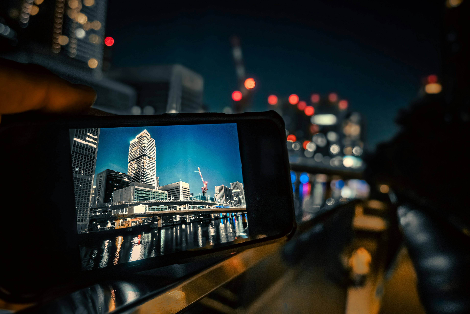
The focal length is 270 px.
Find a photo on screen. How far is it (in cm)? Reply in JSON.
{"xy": [157, 191], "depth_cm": 12.6}
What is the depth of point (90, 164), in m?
0.12
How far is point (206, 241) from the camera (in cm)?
14.1
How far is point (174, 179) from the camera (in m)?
0.13
